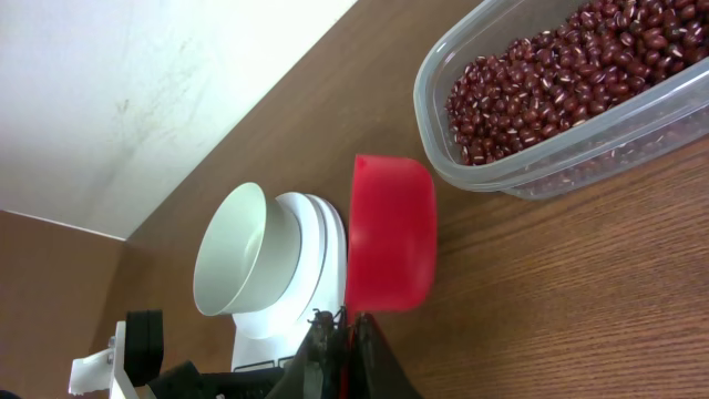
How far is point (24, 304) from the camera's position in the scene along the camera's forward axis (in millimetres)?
827

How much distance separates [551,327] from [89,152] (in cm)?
86.9

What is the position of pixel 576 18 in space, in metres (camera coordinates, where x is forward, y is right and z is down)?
(0.200, 0.126, -0.101)

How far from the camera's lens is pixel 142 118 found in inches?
26.51

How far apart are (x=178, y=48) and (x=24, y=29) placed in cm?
21.4

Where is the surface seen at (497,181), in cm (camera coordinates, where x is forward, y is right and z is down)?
(16.8, 6.9, -0.8)

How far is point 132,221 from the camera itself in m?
0.963

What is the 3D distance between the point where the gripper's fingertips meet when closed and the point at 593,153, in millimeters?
125

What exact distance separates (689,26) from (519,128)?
78 millimetres

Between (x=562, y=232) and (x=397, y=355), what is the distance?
0.445 feet

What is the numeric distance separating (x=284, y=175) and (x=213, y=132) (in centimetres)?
31.9

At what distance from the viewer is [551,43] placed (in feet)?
0.667

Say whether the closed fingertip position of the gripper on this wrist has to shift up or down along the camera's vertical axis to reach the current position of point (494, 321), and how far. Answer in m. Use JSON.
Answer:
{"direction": "down", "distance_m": 0.038}

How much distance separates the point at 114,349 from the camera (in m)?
0.236

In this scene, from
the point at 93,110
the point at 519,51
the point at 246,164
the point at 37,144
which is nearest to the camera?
the point at 519,51

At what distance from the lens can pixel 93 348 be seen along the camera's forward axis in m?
0.848

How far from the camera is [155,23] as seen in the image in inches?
20.75

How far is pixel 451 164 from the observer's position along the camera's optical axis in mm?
186

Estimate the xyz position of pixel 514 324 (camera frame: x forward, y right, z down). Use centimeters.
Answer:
(20.5, 9.4, 7.2)

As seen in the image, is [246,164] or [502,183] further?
[246,164]

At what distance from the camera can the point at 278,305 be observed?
30.6 cm

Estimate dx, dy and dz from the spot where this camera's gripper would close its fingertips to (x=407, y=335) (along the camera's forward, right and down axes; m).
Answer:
(0.158, 0.039, 0.061)

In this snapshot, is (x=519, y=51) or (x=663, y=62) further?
(x=519, y=51)

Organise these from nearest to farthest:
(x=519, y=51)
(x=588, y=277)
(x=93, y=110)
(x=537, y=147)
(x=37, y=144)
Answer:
(x=537, y=147)
(x=588, y=277)
(x=519, y=51)
(x=93, y=110)
(x=37, y=144)

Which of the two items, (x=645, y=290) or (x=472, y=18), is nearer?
(x=645, y=290)

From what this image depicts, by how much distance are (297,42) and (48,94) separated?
0.453 metres

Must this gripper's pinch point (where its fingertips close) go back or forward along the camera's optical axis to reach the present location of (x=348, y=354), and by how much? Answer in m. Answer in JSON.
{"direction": "back", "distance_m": 0.022}
